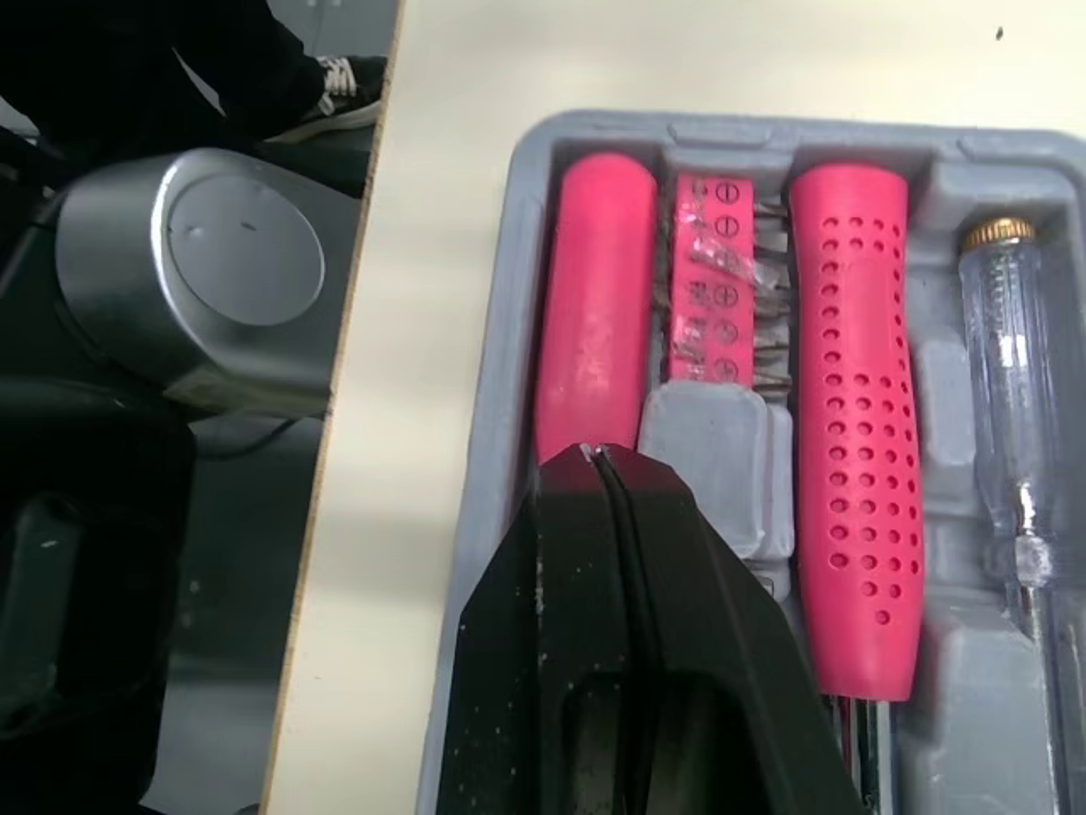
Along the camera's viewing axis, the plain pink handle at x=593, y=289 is 5 inches out.
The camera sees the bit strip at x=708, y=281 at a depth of 5 inches.
